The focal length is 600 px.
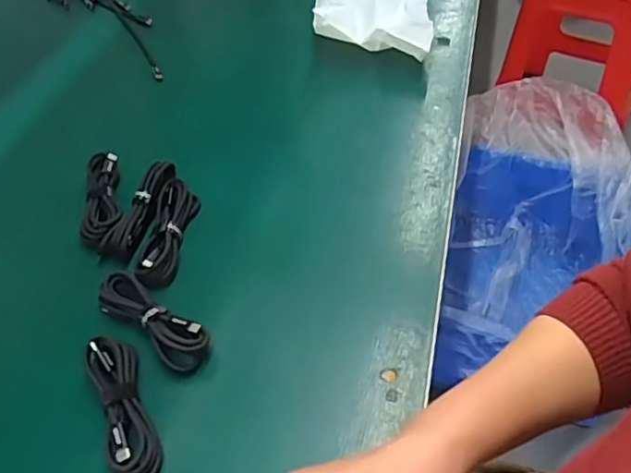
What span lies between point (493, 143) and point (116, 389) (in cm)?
123.6

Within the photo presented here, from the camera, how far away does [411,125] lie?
0.647 m

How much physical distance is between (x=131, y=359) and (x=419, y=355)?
212 millimetres

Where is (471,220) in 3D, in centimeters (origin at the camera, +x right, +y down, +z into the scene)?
(40.7, -4.2, 154.5)

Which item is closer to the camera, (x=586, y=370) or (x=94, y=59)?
(x=586, y=370)

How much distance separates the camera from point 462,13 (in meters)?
0.818

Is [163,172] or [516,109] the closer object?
[163,172]

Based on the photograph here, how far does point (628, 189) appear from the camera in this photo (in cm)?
129.4

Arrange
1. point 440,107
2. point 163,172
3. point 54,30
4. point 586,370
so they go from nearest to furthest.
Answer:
point 586,370 → point 163,172 → point 440,107 → point 54,30

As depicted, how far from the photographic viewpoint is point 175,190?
55.6 cm

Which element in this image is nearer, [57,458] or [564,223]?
[57,458]

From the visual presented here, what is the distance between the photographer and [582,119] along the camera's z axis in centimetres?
146.3

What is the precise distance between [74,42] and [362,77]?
394 mm

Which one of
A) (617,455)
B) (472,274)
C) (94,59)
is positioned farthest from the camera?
(472,274)

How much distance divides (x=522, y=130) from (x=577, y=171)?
17.2 centimetres

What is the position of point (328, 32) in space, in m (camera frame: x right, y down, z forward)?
(0.015, -0.241, 0.706)

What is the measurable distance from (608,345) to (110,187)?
1.443 ft

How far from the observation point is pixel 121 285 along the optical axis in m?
0.487

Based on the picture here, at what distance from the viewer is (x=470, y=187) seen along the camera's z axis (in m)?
1.491

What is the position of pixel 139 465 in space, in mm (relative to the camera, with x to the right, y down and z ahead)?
(-114, 148, 387)

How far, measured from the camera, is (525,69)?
2.225 m

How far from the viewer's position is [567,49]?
207.2cm

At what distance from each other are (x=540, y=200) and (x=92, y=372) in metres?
1.293
